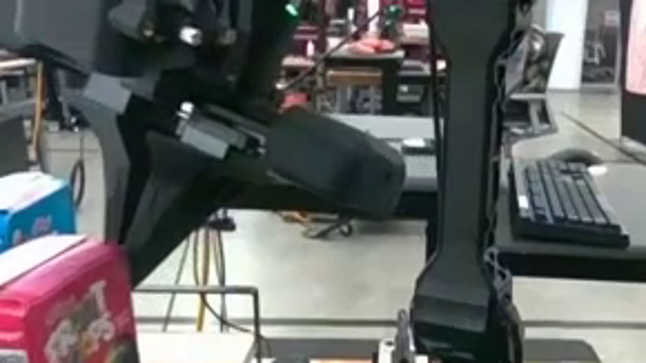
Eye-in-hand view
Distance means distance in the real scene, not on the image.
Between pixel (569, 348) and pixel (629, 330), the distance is 14.0 in.
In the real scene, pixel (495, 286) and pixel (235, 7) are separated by 14.2 in, point to point.
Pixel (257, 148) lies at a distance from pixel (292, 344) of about 94.1 in.
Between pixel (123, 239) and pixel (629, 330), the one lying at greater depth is pixel (629, 330).
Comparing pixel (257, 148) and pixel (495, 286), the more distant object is pixel (495, 286).
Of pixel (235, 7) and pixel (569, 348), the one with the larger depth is pixel (569, 348).
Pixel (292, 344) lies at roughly 102.7 in from the camera.
